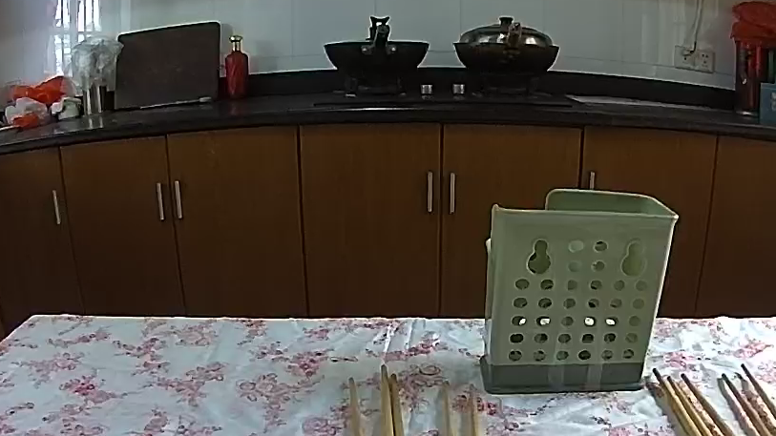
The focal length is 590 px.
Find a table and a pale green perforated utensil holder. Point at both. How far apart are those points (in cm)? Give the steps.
Table: at (141, 406), depth ~ 40.2 cm
Pale green perforated utensil holder: at (571, 292), depth ~ 40.4 cm
Gap in the image plane ~ 32.8 cm
Depth gap = 40.4 - 40.2 = 0.2 cm
Total distance = sqrt(gap in the image plane**2 + depth gap**2) = sqrt(32.8**2 + 0.2**2) = 32.8 cm
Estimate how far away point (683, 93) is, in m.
1.931
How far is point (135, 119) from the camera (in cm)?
155.3
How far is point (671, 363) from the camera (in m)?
0.476
